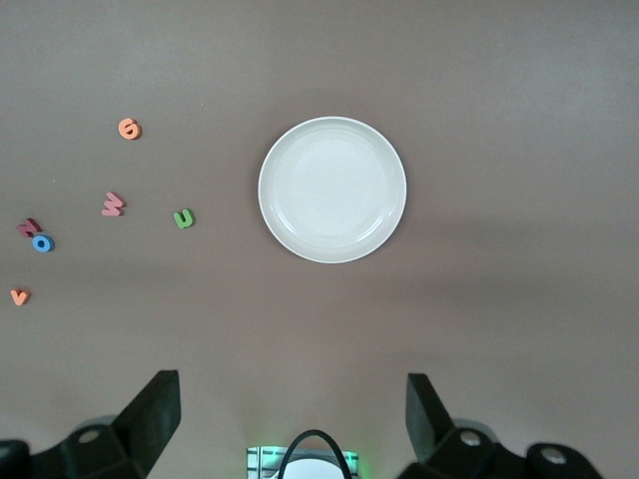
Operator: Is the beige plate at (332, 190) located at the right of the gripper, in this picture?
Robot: yes
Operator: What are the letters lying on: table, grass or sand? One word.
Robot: Table
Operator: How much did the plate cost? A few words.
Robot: Can't tell from the photo.
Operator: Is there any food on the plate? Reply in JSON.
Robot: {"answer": "no"}
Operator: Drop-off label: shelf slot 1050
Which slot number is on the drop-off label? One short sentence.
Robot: The drop-off label says slot 1050.
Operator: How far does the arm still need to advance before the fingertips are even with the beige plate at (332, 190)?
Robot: ~385 millimetres
